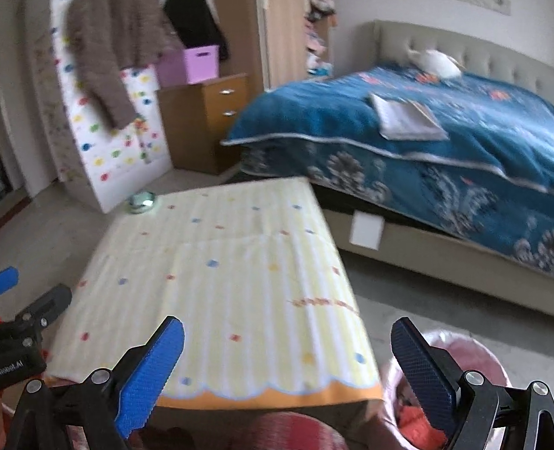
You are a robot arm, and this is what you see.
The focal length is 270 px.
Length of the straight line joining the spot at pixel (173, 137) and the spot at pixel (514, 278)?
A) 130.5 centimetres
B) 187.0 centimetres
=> B
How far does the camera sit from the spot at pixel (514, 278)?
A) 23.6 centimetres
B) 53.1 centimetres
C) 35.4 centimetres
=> B
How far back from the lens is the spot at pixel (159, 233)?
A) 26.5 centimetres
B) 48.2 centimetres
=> B
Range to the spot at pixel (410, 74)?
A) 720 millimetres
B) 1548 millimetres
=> B
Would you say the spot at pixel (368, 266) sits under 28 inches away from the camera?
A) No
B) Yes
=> A
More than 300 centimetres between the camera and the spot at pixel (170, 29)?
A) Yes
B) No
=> B
